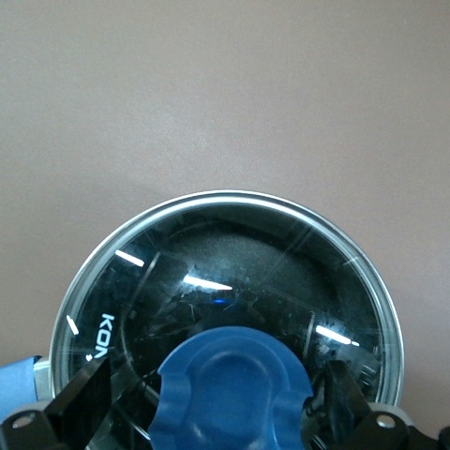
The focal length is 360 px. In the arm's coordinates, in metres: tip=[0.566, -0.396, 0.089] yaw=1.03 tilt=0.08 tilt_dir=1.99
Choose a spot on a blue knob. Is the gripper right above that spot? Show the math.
Blue knob: at (230, 384)
Going straight down, the gripper lands at: (219, 366)
Offset right in the image: about 0.005 m
Offset up in the image: about 0.004 m
Image right, in the arm's axes = (cos(yaw), sin(yaw)) = (cos(1.03), sin(1.03)) = (0.515, 0.857)
Image up, in the arm's axes = (-sin(yaw), cos(yaw)) = (-0.857, 0.515)
Move = offset right * image right + offset up * image up = 0.005 * (0.515, 0.857) + 0.004 * (-0.857, 0.515) = (-0.001, 0.006) m
Goal = tip + move = (0.566, -0.396) + (-0.001, 0.006) = (0.565, -0.390) m
Length of the move = sqrt((-0.001)^2 + 0.006^2) = 0.006 m
Lined up (within 0.02 m)? 0.006 < 0.02, so yes
